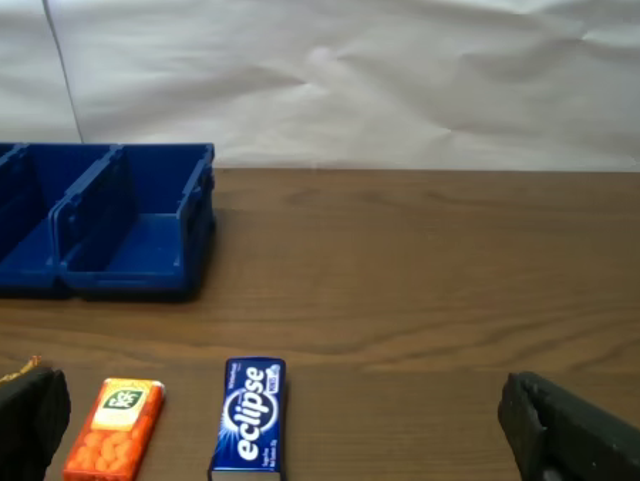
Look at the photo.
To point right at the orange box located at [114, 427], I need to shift 10.0 centimetres left and 14.7 centimetres down.
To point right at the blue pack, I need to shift 2.6 centimetres left and 14.0 centimetres down.
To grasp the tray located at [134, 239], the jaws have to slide left.
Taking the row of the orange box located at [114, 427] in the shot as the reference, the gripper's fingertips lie above it.
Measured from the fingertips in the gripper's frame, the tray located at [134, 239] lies 15.6 centimetres left, 14.9 centimetres down and 31.7 centimetres forward.
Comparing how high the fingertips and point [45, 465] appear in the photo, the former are higher.
